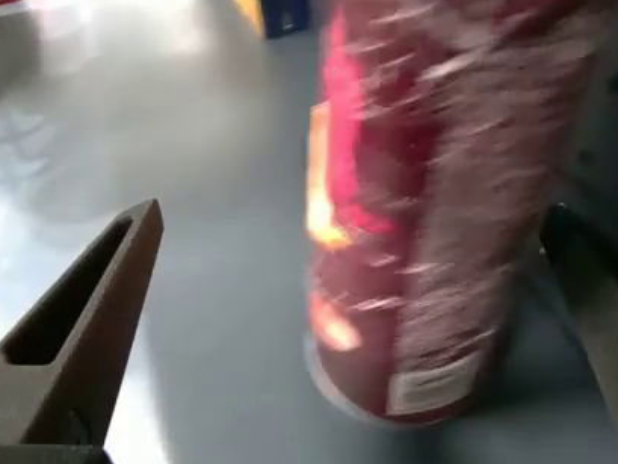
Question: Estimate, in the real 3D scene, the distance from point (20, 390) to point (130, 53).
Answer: Going straight from point (20, 390) to point (130, 53) covers 385 mm.

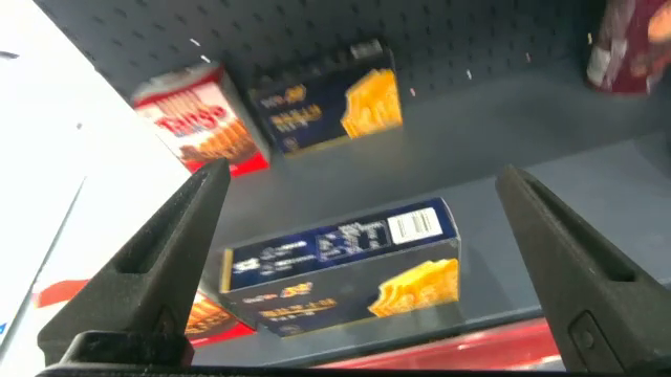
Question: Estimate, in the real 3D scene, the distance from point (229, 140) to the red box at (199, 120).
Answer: Going straight from point (229, 140) to the red box at (199, 120) covers 40 mm.

